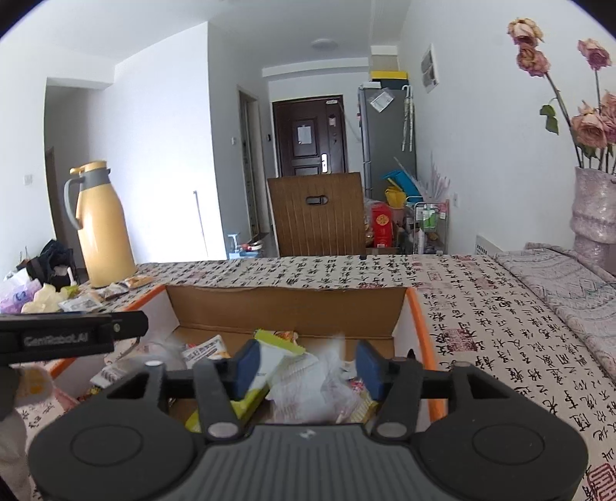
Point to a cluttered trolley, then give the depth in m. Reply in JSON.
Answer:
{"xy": [427, 224], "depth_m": 1.747}

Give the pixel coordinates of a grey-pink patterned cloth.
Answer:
(566, 285)

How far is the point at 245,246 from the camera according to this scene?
303.3 centimetres

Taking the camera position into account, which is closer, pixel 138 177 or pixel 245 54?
pixel 138 177

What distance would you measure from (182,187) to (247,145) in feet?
4.20

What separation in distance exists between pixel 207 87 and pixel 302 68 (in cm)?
214.5

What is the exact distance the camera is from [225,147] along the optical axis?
8.941 ft

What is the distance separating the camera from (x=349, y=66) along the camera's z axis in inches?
136.30

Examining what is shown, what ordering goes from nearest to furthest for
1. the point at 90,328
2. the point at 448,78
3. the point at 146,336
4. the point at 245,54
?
the point at 90,328, the point at 146,336, the point at 448,78, the point at 245,54

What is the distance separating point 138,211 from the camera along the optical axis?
2.76m

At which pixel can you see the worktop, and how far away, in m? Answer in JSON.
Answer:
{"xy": [481, 308], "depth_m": 0.368}

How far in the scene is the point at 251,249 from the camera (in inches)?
115.47

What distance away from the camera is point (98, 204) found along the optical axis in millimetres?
525

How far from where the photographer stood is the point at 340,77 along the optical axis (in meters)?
3.73

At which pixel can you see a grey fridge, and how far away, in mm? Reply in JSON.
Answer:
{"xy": [385, 131], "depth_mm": 2580}

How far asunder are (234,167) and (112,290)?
9.329 feet

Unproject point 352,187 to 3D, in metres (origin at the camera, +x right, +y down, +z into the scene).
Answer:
(0.181, -0.377, 1.141)

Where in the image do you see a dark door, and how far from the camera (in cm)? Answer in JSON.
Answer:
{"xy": [310, 135], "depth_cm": 426.0}

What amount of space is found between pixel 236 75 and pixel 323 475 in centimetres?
384.2

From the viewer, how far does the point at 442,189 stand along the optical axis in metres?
1.89

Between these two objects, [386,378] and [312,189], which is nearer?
[386,378]

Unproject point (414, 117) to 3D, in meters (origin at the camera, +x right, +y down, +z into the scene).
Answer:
(1.069, -1.629, 2.429)
